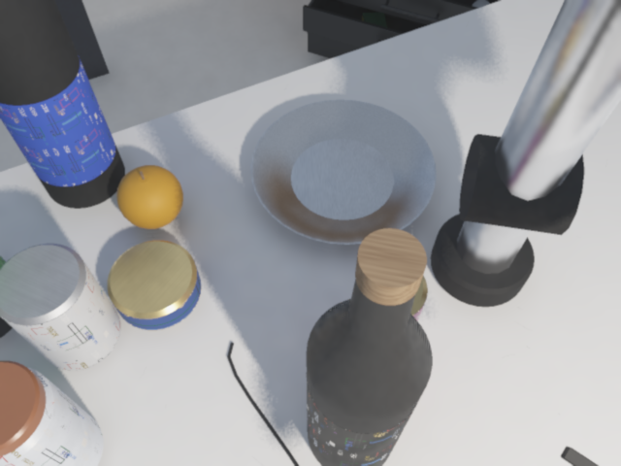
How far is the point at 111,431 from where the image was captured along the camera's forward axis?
1.654ft

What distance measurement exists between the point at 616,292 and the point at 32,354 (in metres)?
0.57

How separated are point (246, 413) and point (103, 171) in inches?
11.54

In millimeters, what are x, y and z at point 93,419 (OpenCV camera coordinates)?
(-185, 160, 494)

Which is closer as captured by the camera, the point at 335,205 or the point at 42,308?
the point at 42,308

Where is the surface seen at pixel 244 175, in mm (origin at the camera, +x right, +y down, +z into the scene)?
(-76, -66, 658)

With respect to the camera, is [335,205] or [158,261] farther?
[335,205]

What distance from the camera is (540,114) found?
1.211ft

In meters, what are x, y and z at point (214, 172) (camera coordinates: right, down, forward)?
(-0.109, -0.069, 0.660)

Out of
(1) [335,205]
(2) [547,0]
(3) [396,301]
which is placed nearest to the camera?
(3) [396,301]

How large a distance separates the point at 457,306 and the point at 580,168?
187 millimetres

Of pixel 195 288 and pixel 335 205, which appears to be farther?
pixel 335 205

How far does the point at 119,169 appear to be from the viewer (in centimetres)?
64.0

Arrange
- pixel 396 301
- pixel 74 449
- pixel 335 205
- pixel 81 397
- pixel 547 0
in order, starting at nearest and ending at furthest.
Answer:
pixel 396 301 → pixel 74 449 → pixel 81 397 → pixel 335 205 → pixel 547 0

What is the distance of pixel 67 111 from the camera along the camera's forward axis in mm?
528

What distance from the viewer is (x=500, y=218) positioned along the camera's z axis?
46.2cm

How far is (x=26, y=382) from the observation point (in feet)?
1.27

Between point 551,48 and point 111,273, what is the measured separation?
419 mm

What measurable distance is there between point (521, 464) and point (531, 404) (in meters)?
0.05

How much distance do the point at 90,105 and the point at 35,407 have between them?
297mm

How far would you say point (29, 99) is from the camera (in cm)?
49.9

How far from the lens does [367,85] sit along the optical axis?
73.7 cm

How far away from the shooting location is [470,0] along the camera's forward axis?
5.554 ft
